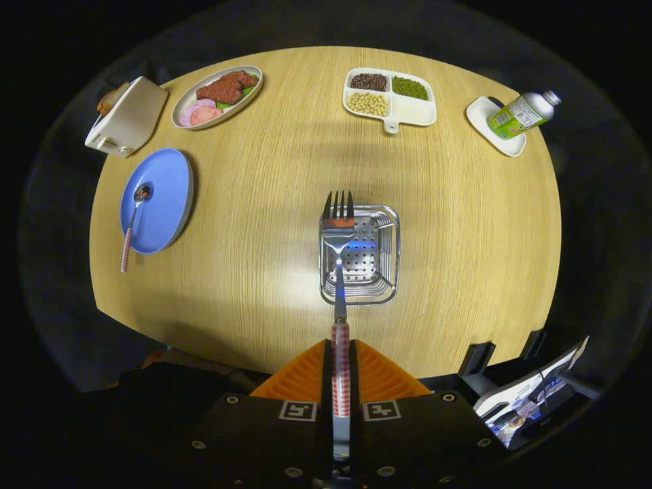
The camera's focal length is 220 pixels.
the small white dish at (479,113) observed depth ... 27cm
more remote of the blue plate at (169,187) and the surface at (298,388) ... The blue plate at (169,187)
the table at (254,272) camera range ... 31cm
